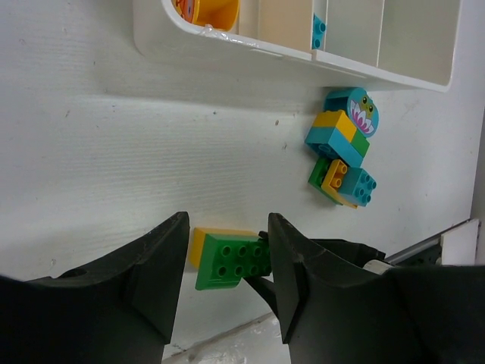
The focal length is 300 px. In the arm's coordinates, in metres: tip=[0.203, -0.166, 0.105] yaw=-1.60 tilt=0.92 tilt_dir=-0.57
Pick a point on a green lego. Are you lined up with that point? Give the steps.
Green lego: at (231, 258)
Where the gripper would land if lowered vertically: (162, 192)
Offset right in the picture ≈ 0.041 m
Offset up in the picture ≈ -0.052 m
Picture right, in the arm's axes = (cos(yaw), sin(yaw)) = (cos(-1.60), sin(-1.60)) = (-0.029, -1.000)
Picture up, in the arm's axes = (-sin(yaw), cos(yaw)) = (1.000, -0.029)
Move = offset right × picture right + offset up × picture up = 0.041 × (-0.029, -1.000) + (-0.052) × (1.000, -0.029) = (-0.053, -0.039) m
Goal = tip + move = (0.203, -0.166) + (-0.053, -0.039) = (0.150, -0.205) m
Length of the move = √((-0.053)² + (-0.039)²) = 0.066 m
Lined up (within 0.02 m)? 0.066 ≥ 0.02, so no
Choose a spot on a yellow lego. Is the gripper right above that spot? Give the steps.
Yellow lego: at (329, 119)
Where the gripper would land if lowered vertically: (162, 192)
Offset right in the picture ≈ 0.172 m
Offset up in the picture ≈ 0.062 m
Picture right, in the arm's axes = (cos(yaw), sin(yaw)) = (cos(-1.60), sin(-1.60)) = (-0.029, -1.000)
Picture up, in the arm's axes = (-sin(yaw), cos(yaw)) = (1.000, -0.029)
Move = offset right × picture right + offset up × picture up = 0.172 × (-0.029, -1.000) + 0.062 × (1.000, -0.029) = (0.057, -0.174) m
Goal = tip + move = (0.203, -0.166) + (0.057, -0.174) = (0.260, -0.340) m
Length of the move = √(0.057² + (-0.174)²) = 0.183 m
Lined up (within 0.02 m)? 0.183 ≥ 0.02, so no
